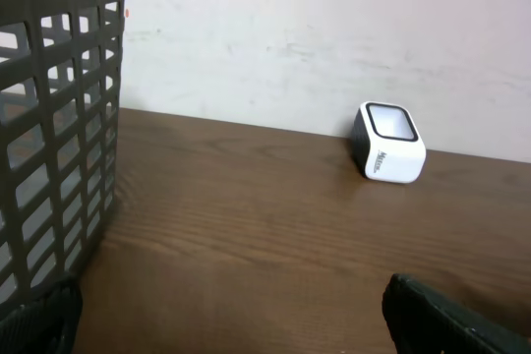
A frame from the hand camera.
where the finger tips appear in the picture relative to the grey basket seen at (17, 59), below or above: below
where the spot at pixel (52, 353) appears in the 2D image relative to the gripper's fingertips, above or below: below
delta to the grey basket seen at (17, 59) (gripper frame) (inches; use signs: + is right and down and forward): -3.5, -2.3, +2.7
